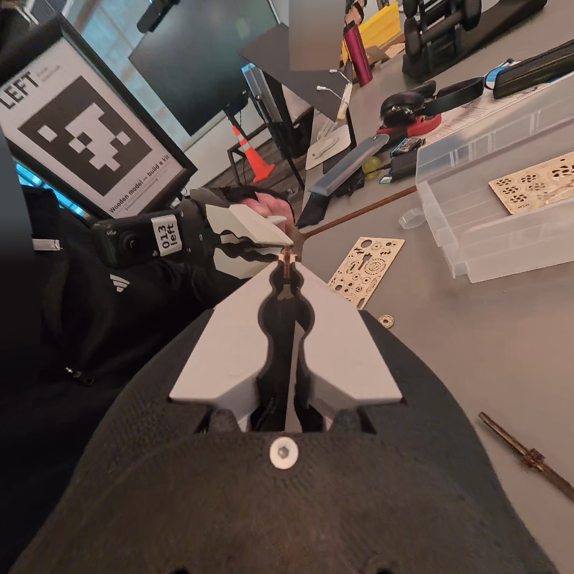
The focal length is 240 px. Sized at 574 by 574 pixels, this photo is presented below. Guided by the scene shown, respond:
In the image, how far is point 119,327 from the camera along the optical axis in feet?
0.975

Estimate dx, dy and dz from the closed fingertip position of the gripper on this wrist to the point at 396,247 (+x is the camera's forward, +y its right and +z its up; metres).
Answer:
(0.255, 0.185, 0.052)

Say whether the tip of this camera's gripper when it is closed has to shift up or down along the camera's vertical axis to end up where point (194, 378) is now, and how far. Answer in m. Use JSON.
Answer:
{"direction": "down", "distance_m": 0.041}

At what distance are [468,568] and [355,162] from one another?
0.665 meters

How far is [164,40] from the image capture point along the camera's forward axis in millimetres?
2700

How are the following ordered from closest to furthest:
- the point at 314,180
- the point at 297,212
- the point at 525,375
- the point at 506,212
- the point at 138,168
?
the point at 525,375, the point at 506,212, the point at 138,168, the point at 314,180, the point at 297,212

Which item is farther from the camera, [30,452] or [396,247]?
[396,247]

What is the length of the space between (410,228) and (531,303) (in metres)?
0.204

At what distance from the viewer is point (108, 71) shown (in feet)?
1.526

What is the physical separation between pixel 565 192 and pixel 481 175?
0.406 feet

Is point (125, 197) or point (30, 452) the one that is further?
point (125, 197)

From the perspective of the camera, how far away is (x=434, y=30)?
27.28 inches

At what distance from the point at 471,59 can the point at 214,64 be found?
10.443 feet

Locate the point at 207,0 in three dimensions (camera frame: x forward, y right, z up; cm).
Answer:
(243.5, -80.6, 290.1)

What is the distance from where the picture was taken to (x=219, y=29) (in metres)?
2.575

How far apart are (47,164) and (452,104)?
818 mm

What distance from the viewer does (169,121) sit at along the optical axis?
170.51 inches

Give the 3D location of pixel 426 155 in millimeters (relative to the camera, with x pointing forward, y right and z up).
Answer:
(374, 217, 205)

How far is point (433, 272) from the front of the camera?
34.5 centimetres

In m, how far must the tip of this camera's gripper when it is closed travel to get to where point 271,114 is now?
1.707

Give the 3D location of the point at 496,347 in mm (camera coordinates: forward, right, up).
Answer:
(252, 219, -63)

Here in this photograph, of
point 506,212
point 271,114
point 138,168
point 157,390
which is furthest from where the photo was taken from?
point 271,114

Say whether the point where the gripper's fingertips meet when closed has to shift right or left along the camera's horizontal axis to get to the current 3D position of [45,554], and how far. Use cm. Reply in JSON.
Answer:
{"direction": "left", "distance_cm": 4.1}

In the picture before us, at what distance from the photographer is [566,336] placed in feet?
0.747

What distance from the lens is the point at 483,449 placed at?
5.4 centimetres

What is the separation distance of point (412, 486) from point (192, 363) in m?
0.061

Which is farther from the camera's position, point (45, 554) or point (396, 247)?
point (396, 247)
